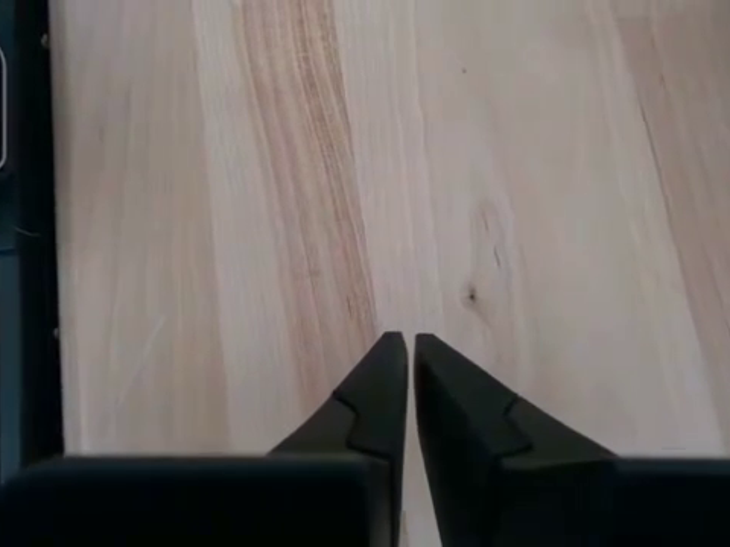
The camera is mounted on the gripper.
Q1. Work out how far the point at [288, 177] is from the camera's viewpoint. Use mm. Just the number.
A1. 151

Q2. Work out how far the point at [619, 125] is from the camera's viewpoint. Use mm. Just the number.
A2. 153

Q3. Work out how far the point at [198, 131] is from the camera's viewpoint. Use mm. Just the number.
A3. 154

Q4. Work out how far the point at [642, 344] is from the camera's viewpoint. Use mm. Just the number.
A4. 143

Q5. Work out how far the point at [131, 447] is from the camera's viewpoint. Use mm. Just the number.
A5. 138

